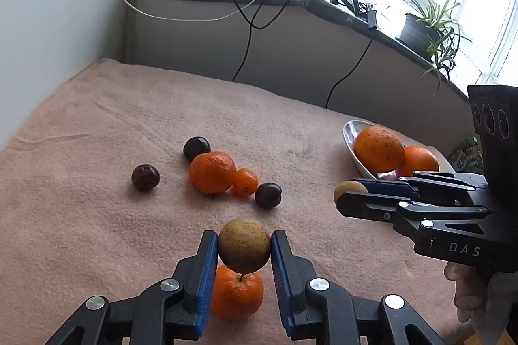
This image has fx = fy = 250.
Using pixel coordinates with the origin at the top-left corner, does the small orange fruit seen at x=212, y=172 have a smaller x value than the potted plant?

Yes.

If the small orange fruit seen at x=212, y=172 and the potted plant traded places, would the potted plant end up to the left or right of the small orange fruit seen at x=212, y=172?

Left.

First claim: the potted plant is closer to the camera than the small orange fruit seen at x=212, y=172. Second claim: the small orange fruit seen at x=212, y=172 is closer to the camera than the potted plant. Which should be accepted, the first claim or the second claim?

The second claim.

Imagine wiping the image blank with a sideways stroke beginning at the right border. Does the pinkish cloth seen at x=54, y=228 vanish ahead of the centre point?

No.

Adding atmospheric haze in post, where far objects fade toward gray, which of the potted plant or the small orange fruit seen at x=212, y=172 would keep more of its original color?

The small orange fruit.

